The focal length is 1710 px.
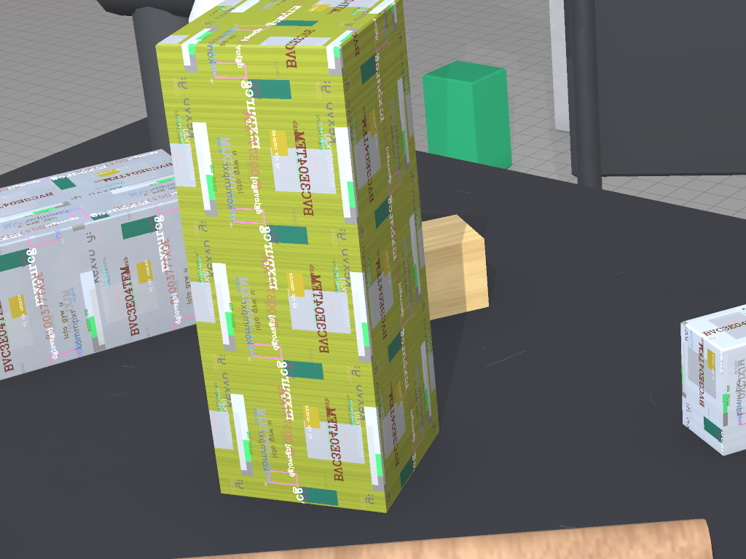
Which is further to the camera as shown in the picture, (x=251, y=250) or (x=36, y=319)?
(x=36, y=319)

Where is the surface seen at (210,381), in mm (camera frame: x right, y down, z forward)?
(-66, 41, 690)

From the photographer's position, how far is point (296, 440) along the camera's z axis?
2.254 ft

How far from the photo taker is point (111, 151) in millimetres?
1130

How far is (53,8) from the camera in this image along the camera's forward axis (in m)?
5.252

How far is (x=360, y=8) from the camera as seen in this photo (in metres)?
0.654

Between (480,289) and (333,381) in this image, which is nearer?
(333,381)

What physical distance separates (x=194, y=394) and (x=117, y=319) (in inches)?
2.90

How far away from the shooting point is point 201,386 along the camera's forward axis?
806 millimetres

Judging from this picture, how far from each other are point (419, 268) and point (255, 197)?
9.0cm

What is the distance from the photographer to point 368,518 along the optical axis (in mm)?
685

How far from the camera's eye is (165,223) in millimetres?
842

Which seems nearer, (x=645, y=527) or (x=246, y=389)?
(x=645, y=527)

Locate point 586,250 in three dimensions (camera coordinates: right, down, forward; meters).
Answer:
(0.114, -0.016, 0.911)

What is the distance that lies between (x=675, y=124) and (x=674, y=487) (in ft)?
4.138

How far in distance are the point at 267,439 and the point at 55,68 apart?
4083 mm

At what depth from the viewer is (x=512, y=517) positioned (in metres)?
0.677

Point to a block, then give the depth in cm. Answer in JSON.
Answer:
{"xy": [454, 267], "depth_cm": 84.3}
